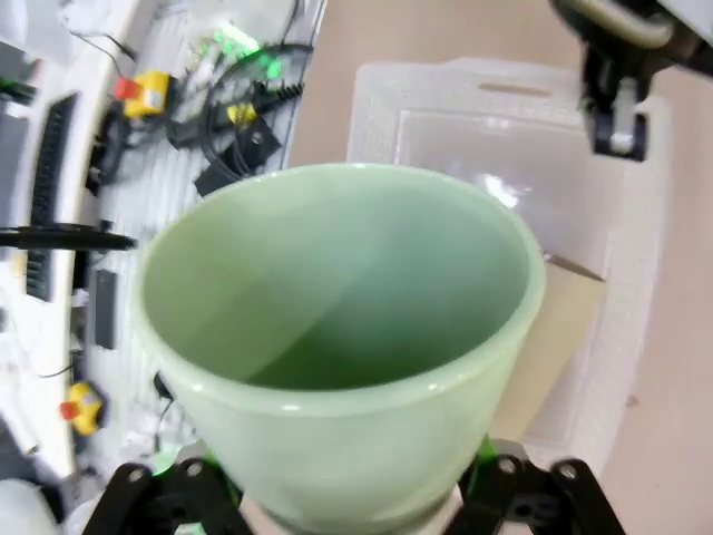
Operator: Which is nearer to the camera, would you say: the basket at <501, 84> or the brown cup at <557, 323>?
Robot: the brown cup
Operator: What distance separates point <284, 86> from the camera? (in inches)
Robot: 20.6 in
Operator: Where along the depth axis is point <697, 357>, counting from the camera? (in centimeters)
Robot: 25.5 cm
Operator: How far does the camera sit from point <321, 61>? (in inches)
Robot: 14.4 in
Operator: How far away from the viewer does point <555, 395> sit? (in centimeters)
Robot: 30.0 cm
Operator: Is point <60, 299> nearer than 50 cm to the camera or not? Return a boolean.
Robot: false
